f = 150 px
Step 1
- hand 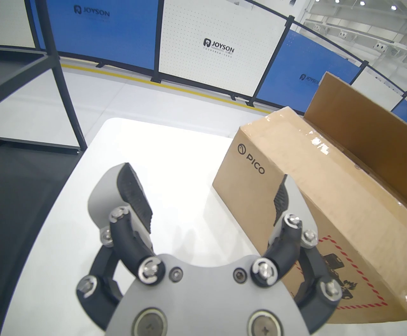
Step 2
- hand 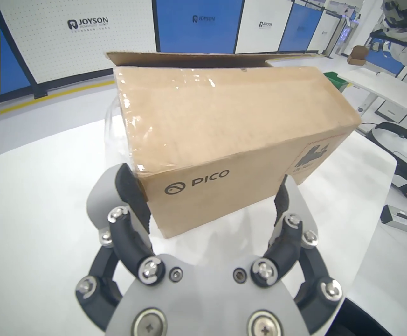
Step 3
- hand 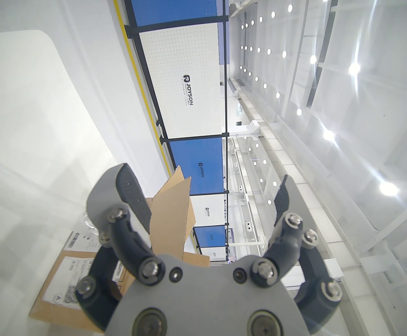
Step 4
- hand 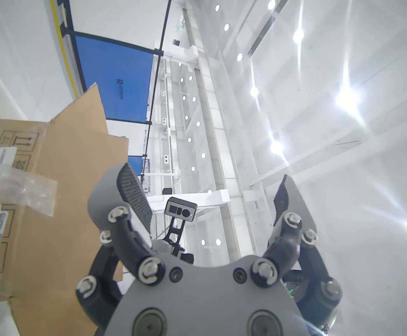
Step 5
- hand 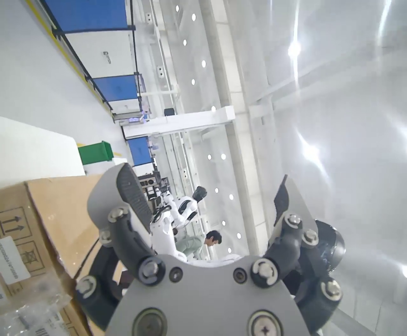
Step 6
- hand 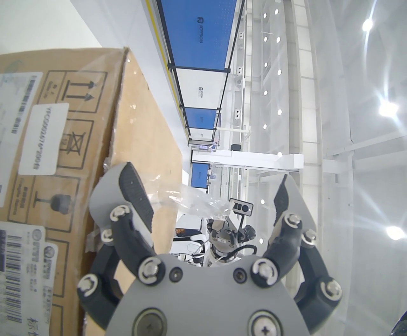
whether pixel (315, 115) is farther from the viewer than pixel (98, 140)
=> Yes.
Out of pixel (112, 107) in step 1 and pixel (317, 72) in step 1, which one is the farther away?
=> Pixel (317, 72) in step 1.
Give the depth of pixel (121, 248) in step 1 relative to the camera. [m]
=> 0.07 metres.
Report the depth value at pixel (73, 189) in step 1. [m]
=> 0.27 metres.
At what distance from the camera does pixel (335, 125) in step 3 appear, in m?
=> 5.15 metres.
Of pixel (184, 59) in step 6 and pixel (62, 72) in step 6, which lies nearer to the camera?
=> Pixel (62, 72) in step 6.
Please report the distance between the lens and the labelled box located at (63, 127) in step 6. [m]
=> 0.09 metres.
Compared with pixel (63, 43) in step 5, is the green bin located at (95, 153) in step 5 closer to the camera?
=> Yes.
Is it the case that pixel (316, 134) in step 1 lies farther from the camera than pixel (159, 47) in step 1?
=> No.
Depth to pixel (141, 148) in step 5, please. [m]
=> 6.14 metres.
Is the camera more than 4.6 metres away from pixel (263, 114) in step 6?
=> Yes.
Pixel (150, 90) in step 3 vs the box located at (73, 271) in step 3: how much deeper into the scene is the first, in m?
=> 1.89 metres.
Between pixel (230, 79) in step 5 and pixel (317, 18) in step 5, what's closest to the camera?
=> Pixel (317, 18) in step 5.
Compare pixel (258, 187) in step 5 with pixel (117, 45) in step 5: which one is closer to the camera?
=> Pixel (117, 45) in step 5.
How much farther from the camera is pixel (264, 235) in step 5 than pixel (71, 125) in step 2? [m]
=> 5.24 metres.
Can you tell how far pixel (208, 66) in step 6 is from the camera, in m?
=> 2.69 metres.
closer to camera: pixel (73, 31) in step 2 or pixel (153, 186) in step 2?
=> Pixel (153, 186) in step 2.
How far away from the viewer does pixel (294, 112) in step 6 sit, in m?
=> 5.32 metres.
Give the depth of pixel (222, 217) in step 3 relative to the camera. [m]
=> 4.13 metres.
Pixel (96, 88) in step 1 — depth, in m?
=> 1.62 metres.
